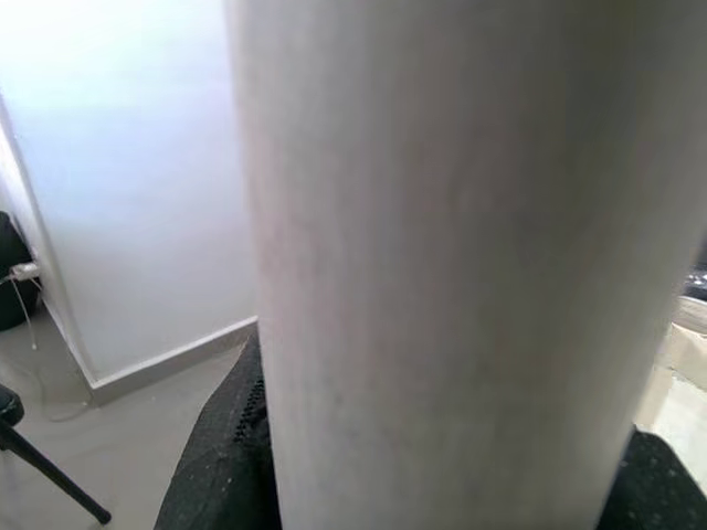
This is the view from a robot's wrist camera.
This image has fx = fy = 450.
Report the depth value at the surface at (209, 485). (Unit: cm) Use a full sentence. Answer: The surface at (209, 485) has a depth from the camera of 5.8 cm.
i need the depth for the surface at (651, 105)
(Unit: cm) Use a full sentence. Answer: From the lens, the surface at (651, 105) is about 4.2 cm away.
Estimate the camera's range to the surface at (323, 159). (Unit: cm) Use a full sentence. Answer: From the lens, the surface at (323, 159) is about 4.7 cm away.
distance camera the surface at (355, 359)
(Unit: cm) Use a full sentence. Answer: Looking through the camera, the surface at (355, 359) is about 5.3 cm away.
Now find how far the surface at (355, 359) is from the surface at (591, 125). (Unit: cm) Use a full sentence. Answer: The direct distance between the surface at (591, 125) and the surface at (355, 359) works out to 3.5 cm.
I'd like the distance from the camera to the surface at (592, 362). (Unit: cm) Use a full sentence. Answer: In this image, the depth of the surface at (592, 362) is roughly 5.2 cm.
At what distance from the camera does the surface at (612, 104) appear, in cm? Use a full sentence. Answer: The range from the camera to the surface at (612, 104) is 4.2 cm.
